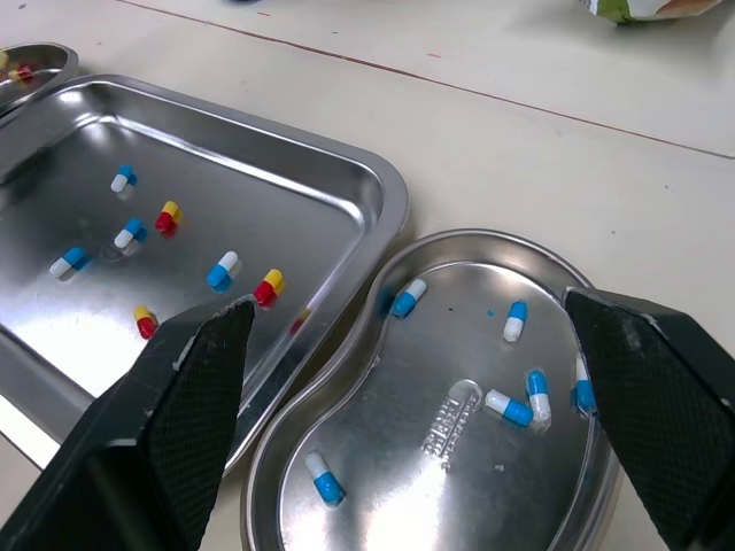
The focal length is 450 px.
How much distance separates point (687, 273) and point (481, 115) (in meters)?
0.155

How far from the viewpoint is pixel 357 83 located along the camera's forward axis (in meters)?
0.333

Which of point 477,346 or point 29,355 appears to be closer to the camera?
point 477,346

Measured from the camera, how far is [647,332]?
0.072 metres

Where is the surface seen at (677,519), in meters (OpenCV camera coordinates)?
(0.047, 0.037, 0.067)

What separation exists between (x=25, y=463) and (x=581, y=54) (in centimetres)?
41.3

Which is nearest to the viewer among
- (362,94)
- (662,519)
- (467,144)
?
(662,519)

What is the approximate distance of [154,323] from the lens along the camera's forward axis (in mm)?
229

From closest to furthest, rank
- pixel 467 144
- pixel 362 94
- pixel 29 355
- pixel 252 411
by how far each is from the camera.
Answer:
1. pixel 252 411
2. pixel 29 355
3. pixel 467 144
4. pixel 362 94

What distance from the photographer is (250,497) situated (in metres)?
0.154

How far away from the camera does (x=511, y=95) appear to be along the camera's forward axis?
304mm

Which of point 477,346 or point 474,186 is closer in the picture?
point 477,346

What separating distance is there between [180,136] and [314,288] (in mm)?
174

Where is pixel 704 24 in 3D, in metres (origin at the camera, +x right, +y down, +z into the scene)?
(0.248, -0.185, 0.325)

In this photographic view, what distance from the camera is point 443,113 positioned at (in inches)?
11.84

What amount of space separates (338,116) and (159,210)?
134 millimetres

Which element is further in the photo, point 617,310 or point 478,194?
point 478,194

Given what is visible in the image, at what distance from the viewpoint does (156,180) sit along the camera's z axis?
0.978 feet

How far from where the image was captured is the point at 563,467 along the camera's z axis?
16.7cm

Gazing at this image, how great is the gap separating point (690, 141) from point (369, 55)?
0.232m

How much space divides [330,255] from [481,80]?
0.591 ft

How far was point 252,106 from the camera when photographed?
1.084ft

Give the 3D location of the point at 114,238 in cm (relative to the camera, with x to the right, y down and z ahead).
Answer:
(-15.4, -2.3, 27.1)
